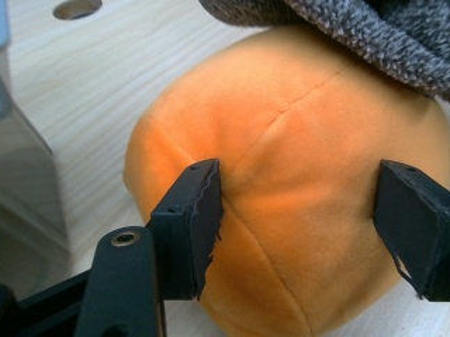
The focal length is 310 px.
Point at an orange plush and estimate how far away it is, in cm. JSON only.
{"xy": [281, 108], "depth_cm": 9.1}
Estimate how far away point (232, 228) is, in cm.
8.8
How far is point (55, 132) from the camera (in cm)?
21.5
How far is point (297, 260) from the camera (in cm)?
9.6
